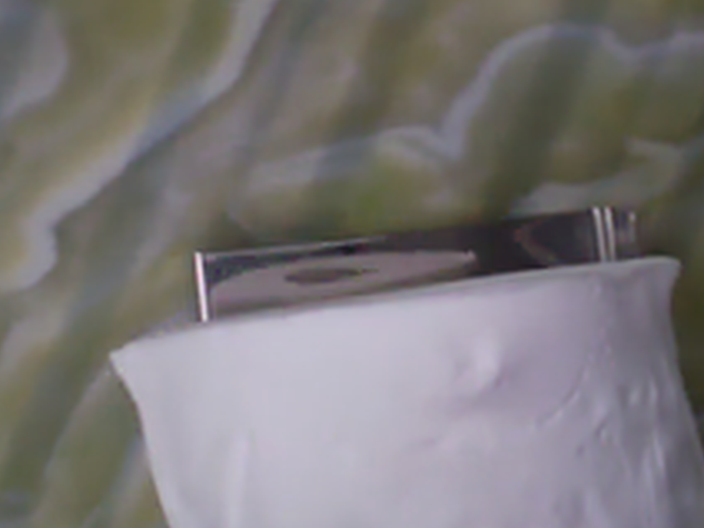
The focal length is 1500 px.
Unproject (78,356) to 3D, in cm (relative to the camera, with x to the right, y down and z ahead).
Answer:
(-6.2, 2.1, 34.8)

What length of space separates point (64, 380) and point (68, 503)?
0.03 m

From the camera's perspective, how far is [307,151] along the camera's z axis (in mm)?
347

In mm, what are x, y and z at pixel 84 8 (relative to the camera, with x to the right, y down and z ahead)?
(-60, -58, 345)

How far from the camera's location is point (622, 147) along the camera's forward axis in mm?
348

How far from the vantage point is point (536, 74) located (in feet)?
1.14

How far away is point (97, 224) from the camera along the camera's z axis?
0.35 m

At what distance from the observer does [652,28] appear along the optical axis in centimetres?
34.7

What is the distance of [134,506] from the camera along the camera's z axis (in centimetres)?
34.9

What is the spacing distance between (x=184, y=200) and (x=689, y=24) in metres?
0.12

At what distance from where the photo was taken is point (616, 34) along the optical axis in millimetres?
347

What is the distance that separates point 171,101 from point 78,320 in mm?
54

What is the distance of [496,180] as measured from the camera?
1.141ft

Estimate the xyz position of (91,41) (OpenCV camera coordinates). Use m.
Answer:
(-0.059, -0.051, 0.345)

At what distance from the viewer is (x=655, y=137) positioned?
348 mm
